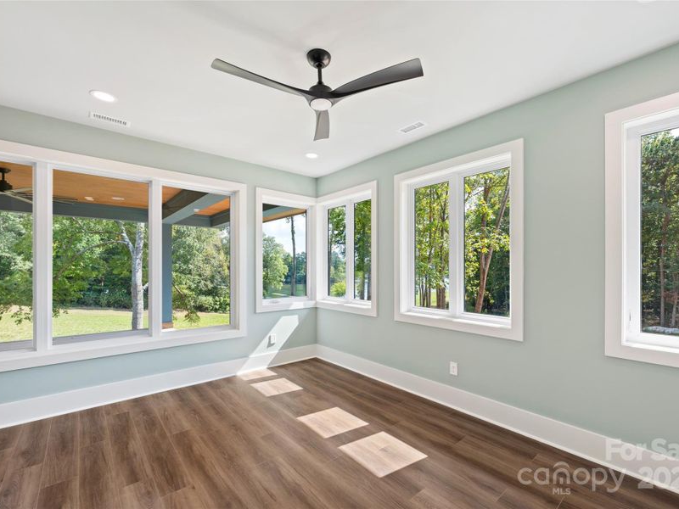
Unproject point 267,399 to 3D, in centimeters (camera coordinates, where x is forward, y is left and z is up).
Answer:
(332, 73, -149)

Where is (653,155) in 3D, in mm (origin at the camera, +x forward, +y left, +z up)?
(2103, -2104, 661)

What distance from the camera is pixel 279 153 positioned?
391 centimetres

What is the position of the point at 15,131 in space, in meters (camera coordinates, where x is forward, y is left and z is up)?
(2.89, 2.84, 1.08)

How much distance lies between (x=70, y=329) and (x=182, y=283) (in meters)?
1.08

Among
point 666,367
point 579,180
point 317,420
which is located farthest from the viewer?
point 317,420

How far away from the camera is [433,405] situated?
3.10 meters

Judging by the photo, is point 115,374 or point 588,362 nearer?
point 588,362

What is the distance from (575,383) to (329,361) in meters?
2.98

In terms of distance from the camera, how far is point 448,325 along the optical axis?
122 inches

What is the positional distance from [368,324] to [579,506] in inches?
98.5

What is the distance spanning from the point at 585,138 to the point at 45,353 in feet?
15.8

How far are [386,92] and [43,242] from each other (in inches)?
132

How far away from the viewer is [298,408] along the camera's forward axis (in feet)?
10.2

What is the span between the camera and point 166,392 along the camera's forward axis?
3.53 meters

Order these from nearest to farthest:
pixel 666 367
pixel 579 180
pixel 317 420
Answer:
pixel 666 367
pixel 579 180
pixel 317 420

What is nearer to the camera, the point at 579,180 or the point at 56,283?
the point at 579,180

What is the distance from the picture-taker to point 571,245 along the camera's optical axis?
2.34 meters

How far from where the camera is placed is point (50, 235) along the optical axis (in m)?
3.07

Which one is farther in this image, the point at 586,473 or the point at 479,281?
the point at 479,281

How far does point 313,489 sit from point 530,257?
2297 mm

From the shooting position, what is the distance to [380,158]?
3933mm

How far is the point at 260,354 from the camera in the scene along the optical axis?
14.1ft
